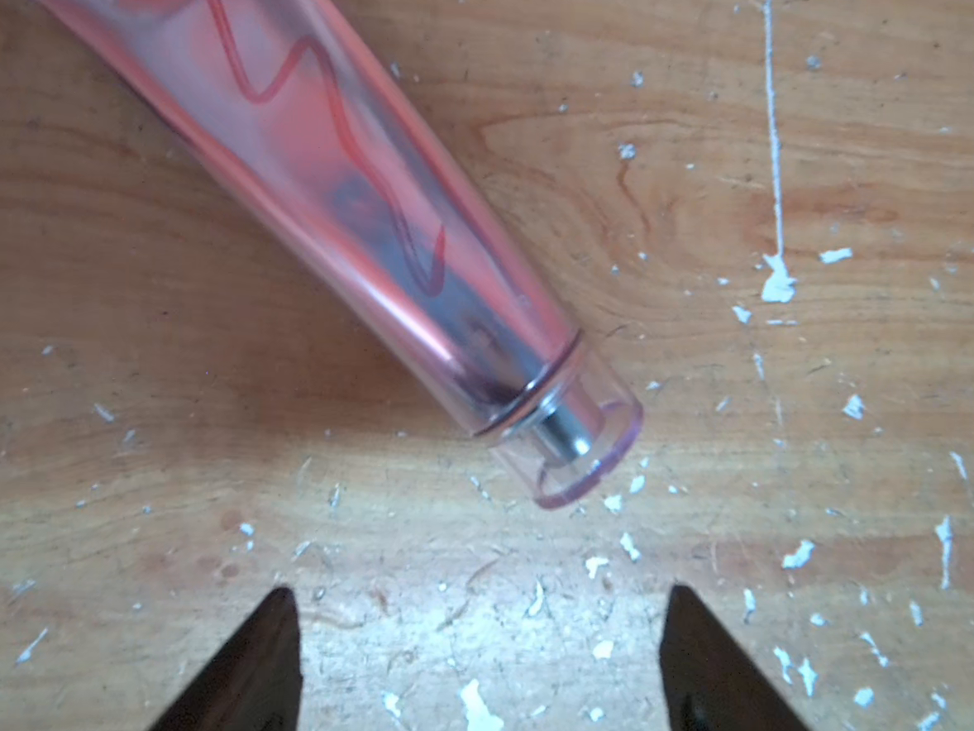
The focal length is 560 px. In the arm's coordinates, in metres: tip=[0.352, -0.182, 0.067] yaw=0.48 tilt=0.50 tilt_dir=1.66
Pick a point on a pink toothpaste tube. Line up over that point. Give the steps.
Pink toothpaste tube: pixel (395, 250)
Spot straight below the gripper: (435, 509)
Offset right in the image ≈ -0.011 m
Offset up in the image ≈ 0.061 m
Image right, in the arm's axes = (cos(yaw), sin(yaw)) = (cos(0.48), sin(0.48)) = (0.887, 0.462)
Image up, in the arm's axes = (-sin(yaw), cos(yaw)) = (-0.462, 0.887)
Move = offset right × image right + offset up × image up = -0.011 × (0.887, 0.462) + 0.061 × (-0.462, 0.887) = (-0.038, 0.049) m
Target = tip + move = (0.352, -0.182) + (-0.038, 0.049) = (0.314, -0.133) m
Distance to move = √((-0.038)² + 0.049²) = 0.062 m
Lined up to begin with (within 0.02 m)? 0.062 ≥ 0.02, so no
